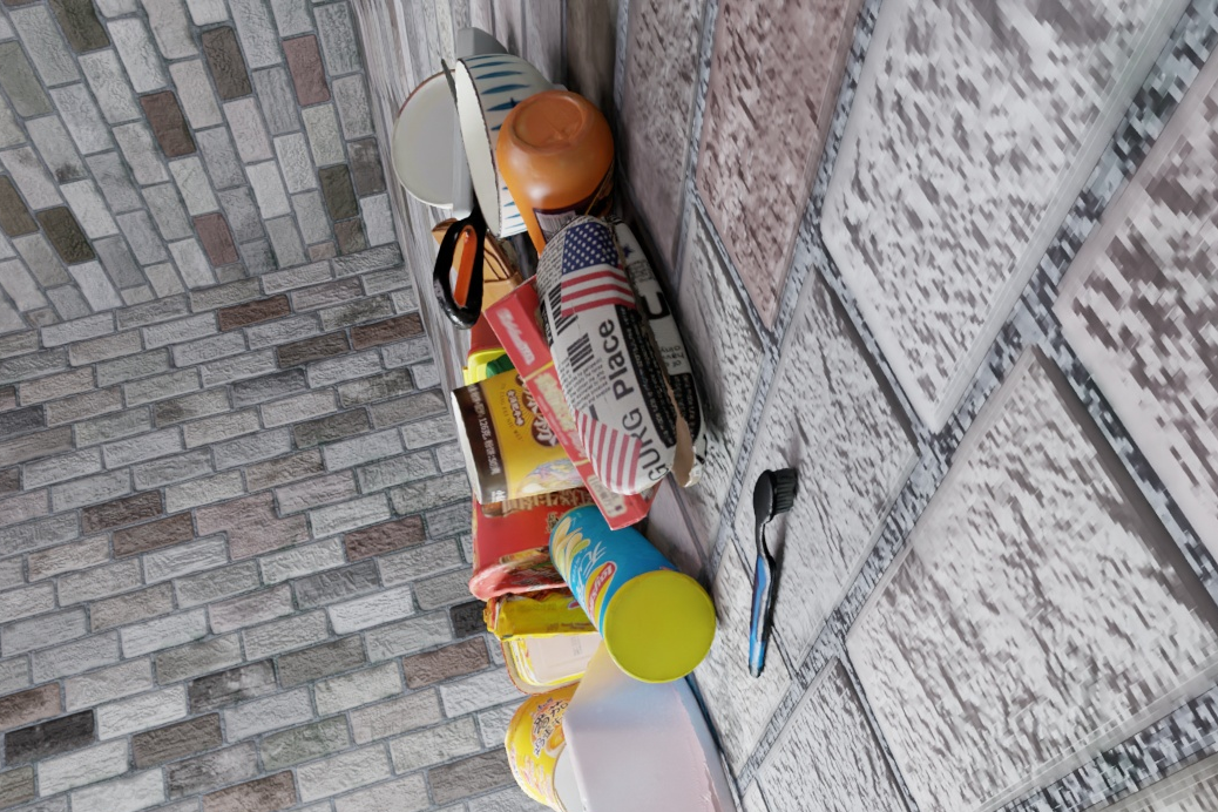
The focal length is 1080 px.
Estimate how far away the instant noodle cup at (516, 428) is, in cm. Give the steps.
Edge pixels: (506, 370), (539, 495)
True span ≈ 10.1 cm
Span in pixels = sqrt((539 - 506)^2 + (495 - 370)^2) = 129 px
Distance = focal length * true span / span in pixels = 1080 * 10.1 / 129 = 84.6 cm
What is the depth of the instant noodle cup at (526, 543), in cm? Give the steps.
Edge pixels: (472, 503), (592, 503)
True span ≈ 10.5 cm
Span in pixels = 592 - 472 = 120 px
Distance = focal length * true span / span in pixels = 1080 * 10.5 / 120 = 94.5 cm
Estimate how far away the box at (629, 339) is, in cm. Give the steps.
Edge pixels: (570, 223), (658, 484)
True span ≈ 15.0 cm
Span in pixels = sqrt((658 - 570)^2 + (484 - 223)^2) = 275 px
Distance = focal length * true span / span in pixels = 1080 * 15.0 / 275 = 58.9 cm
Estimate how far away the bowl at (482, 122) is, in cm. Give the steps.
Edge pixels: (500, 53), (519, 234)
True span ≈ 11.9 cm
Span in pixels = sqrt((519 - 500)^2 + (234 - 53)^2) = 182 px
Distance = focal length * true span / span in pixels = 1080 * 11.9 / 182 = 70.6 cm
